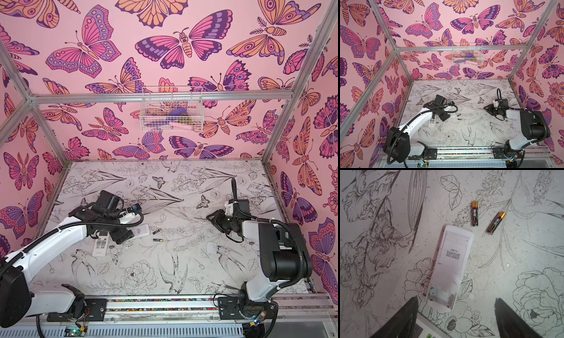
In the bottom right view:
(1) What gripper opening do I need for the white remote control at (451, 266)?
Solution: 5 cm.
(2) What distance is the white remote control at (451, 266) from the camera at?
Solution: 18 cm.
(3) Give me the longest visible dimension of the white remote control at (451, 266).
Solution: 15 cm.
